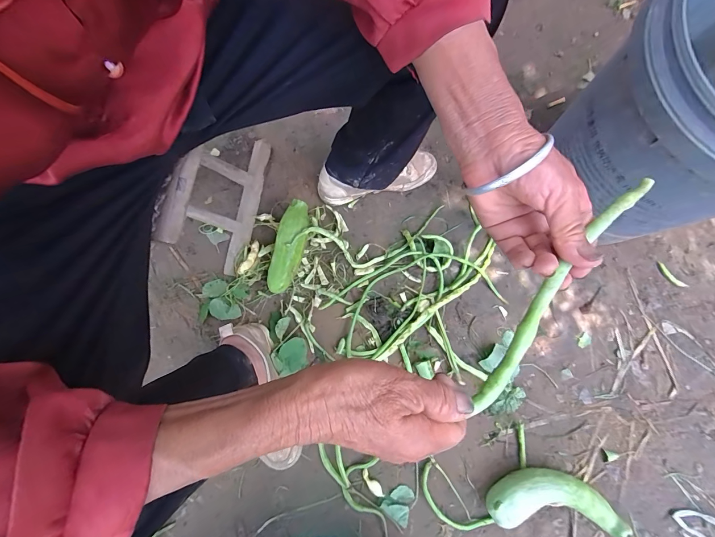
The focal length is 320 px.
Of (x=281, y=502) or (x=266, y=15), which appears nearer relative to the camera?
(x=266, y=15)

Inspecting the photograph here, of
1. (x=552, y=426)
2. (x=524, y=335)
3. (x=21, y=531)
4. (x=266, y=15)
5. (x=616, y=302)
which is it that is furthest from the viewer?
(x=616, y=302)

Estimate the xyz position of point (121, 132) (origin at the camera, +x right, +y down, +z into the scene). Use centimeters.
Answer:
(-18.2, -10.5, 25.1)

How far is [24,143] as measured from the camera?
0.182m

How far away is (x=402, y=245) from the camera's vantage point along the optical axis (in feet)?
2.106

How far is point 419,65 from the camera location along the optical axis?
26.3cm

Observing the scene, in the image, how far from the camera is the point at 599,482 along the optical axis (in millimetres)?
549

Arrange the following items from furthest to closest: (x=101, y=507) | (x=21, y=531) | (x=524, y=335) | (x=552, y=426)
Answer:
(x=552, y=426) > (x=524, y=335) > (x=101, y=507) > (x=21, y=531)

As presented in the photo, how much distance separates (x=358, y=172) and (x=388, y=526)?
58.3 cm

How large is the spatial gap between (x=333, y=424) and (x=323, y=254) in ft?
1.574

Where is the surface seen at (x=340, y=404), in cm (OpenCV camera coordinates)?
(-1.0, 7.8, 18.6)

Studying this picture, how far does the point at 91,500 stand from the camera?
0.489ft

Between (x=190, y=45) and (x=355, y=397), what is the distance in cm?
31.1

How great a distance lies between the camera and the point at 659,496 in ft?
1.777

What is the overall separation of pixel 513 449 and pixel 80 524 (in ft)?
1.984

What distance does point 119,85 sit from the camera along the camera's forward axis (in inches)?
9.86

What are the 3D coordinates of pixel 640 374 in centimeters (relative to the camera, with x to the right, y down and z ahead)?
(51.5, 19.2, 59.2)

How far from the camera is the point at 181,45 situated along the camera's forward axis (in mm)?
270

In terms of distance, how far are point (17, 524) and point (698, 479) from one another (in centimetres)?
85.6

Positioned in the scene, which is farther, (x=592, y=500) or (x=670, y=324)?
(x=670, y=324)

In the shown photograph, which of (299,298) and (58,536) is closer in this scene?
(58,536)

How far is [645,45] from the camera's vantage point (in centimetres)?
34.9

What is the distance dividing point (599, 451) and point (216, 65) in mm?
795
